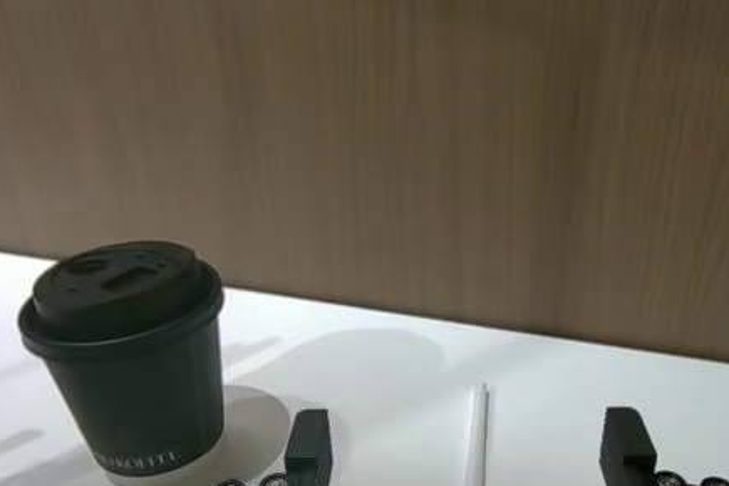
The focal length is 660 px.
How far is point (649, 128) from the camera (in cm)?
36.9
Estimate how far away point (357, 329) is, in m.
0.463
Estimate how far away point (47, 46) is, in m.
0.468
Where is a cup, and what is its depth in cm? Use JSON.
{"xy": [118, 317], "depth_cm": 27.4}
